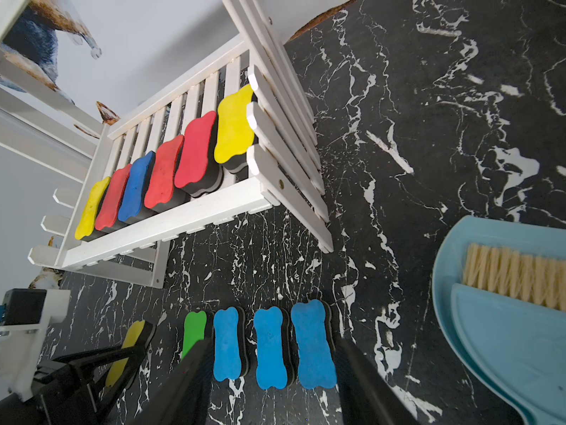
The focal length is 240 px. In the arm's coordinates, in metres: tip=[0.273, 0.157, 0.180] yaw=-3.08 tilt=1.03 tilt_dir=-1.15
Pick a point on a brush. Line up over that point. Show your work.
Brush: pixel (505, 266)
Spot straight below the gripper: (363, 349)
Offset right in the image ≈ 0.120 m
Offset up in the image ≈ 0.057 m
Image right, in the arm's axes = (cos(yaw), sin(yaw)) = (cos(-3.08), sin(-3.08)) = (-0.998, -0.062)
Image up, in the arm's axes = (-sin(yaw), cos(yaw)) = (0.062, -0.998)
Move = offset right × image right + offset up × image up = 0.120 × (-0.998, -0.062) + 0.057 × (0.062, -0.998) = (-0.116, -0.064) m
Target = tip + move = (0.273, 0.157) + (-0.116, -0.064) = (0.157, 0.093) m
Length of the move = √((-0.116)² + (-0.064)²) = 0.132 m
Lined up before moving (within 0.02 m)? 0.132 ≥ 0.02, so no
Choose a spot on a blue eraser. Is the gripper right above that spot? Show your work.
Blue eraser: pixel (316, 369)
Spot straight below the gripper: (363, 349)
Offset right in the image ≈ -0.040 m
Offset up in the image ≈ -0.016 m
Image right, in the arm's axes = (cos(yaw), sin(yaw)) = (cos(-3.08), sin(-3.08)) = (-0.998, -0.062)
Image up, in the arm's axes = (-sin(yaw), cos(yaw)) = (0.062, -0.998)
Move = offset right × image right + offset up × image up = -0.040 × (-0.998, -0.062) + (-0.016) × (0.062, -0.998) = (0.039, 0.018) m
Target = tip + move = (0.273, 0.157) + (0.039, 0.018) = (0.312, 0.175) m
Length of the move = √(0.039² + 0.018²) = 0.043 m
Lined up (within 0.02 m)? 0.043 ≥ 0.02, so no
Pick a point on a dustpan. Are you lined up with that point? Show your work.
Dustpan: pixel (545, 356)
Spot straight below the gripper: (363, 349)
Offset right in the image ≈ 0.120 m
Offset up in the image ≈ -0.001 m
Image right, in the arm's axes = (cos(yaw), sin(yaw)) = (cos(-3.08), sin(-3.08)) = (-0.998, -0.062)
Image up, in the arm's axes = (-sin(yaw), cos(yaw)) = (0.062, -0.998)
Move = offset right × image right + offset up × image up = 0.120 × (-0.998, -0.062) + (-0.001) × (0.062, -0.998) = (-0.120, -0.006) m
Target = tip + move = (0.273, 0.157) + (-0.120, -0.006) = (0.153, 0.151) m
Length of the move = √((-0.120)² + (-0.006)²) = 0.120 m
Lined up (within 0.02 m)? 0.120 ≥ 0.02, so no
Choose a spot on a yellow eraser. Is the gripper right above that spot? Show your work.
Yellow eraser: pixel (85, 227)
Spot straight below the gripper: (363, 349)
Offset right in the image ≈ -0.249 m
Offset up in the image ≈ 0.108 m
Image right, in the arm's axes = (cos(yaw), sin(yaw)) = (cos(-3.08), sin(-3.08)) = (-0.998, -0.062)
Image up, in the arm's axes = (-sin(yaw), cos(yaw)) = (0.062, -0.998)
Move = offset right × image right + offset up × image up = -0.249 × (-0.998, -0.062) + 0.108 × (0.062, -0.998) = (0.255, -0.092) m
Target = tip + move = (0.273, 0.157) + (0.255, -0.092) = (0.528, 0.065) m
Length of the move = √(0.255² + (-0.092)²) = 0.271 m
Lined up (within 0.02 m)? 0.271 ≥ 0.02, so no
